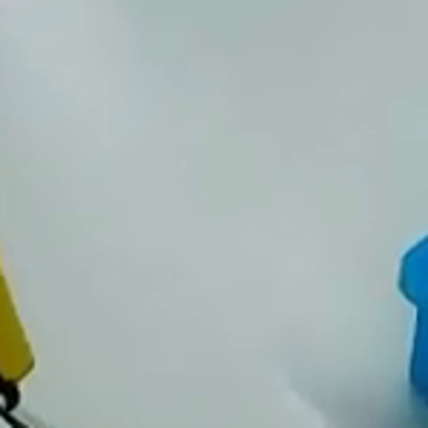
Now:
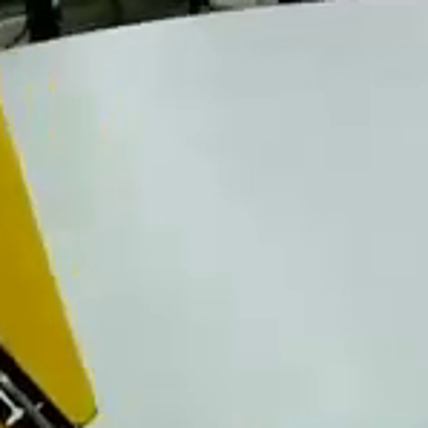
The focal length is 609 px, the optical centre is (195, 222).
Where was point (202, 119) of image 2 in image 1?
[133, 31]
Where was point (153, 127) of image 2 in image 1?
[87, 49]
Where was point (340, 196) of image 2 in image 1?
[286, 60]
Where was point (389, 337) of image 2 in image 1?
[370, 163]
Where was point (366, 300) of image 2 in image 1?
[337, 137]
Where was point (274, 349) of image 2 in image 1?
[256, 197]
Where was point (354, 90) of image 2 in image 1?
out of view
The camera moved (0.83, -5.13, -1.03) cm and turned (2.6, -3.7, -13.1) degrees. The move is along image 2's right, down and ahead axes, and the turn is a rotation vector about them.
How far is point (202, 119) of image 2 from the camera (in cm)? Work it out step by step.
In image 1: (133, 31)
Lens distortion: too large to triangulate
Depth ≈ 47.6 cm
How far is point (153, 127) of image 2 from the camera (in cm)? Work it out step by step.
In image 1: (87, 49)
Lens distortion: too large to triangulate
Depth ≈ 46.8 cm
